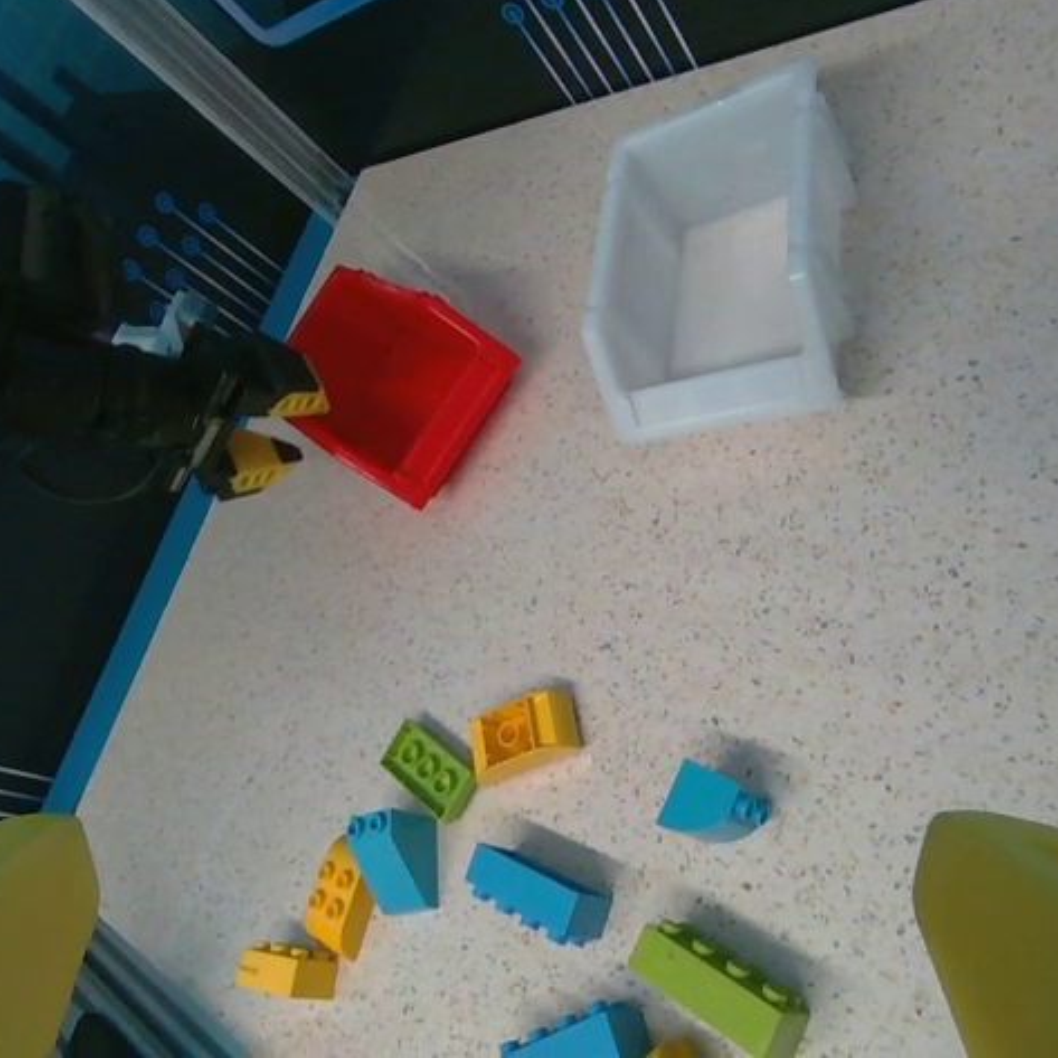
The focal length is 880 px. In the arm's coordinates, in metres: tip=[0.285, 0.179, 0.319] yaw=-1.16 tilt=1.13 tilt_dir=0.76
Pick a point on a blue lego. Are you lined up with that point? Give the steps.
Blue lego: at (522, 889)
Where the gripper would land if lowered vertically: (1021, 1003)
Offset right in the image ≈ -0.190 m
Offset up in the image ≈ 0.054 m
Image right, in the arm's axes = (cos(yaw), sin(yaw)) = (cos(-1.16), sin(-1.16)) = (0.399, -0.917)
Image up, in the arm's axes = (-sin(yaw), cos(yaw)) = (0.917, 0.399)
Move = offset right × image right + offset up × image up = -0.190 × (0.399, -0.917) + 0.054 × (0.917, 0.399) = (-0.026, 0.196) m
New position = tip + move = (0.285, 0.179) + (-0.026, 0.196) = (0.259, 0.375) m
Length of the move = √((-0.026)² + 0.196²) = 0.198 m
Lined up (within 0.02 m)? 0.198 ≥ 0.02, so no
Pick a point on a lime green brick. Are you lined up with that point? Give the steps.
Lime green brick: at (423, 766)
Where the gripper would land if lowered vertically: (1021, 1003)
Offset right in the image ≈ -0.270 m
Offset up in the image ≈ 0.132 m
Image right, in the arm's axes = (cos(yaw), sin(yaw)) = (cos(-1.16), sin(-1.16)) = (0.399, -0.917)
Image up, in the arm's axes = (-sin(yaw), cos(yaw)) = (0.917, 0.399)
Move = offset right × image right + offset up × image up = -0.270 × (0.399, -0.917) + 0.132 × (0.917, 0.399) = (0.013, 0.300) m
New position = tip + move = (0.285, 0.179) + (0.013, 0.300) = (0.298, 0.479) m
Length of the move = √(0.013² + 0.300²) = 0.300 m
Lined up (within 0.02 m)? 0.300 ≥ 0.02, so no
